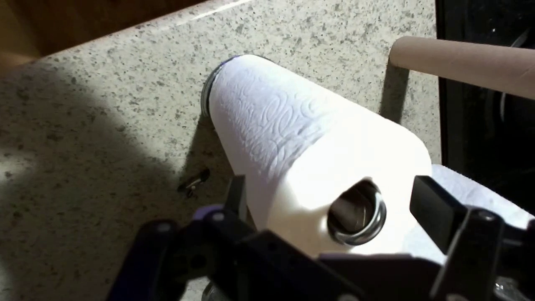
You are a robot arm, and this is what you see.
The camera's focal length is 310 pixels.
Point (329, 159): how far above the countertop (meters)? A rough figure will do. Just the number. 0.31
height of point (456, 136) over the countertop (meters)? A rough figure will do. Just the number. 0.03
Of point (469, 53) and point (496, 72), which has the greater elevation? point (496, 72)
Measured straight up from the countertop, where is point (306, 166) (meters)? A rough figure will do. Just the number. 0.31
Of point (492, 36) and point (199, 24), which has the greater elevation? point (492, 36)
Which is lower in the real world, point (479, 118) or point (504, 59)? point (479, 118)
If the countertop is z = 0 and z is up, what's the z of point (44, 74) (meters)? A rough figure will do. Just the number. 0.00
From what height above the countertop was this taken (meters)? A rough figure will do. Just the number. 0.45
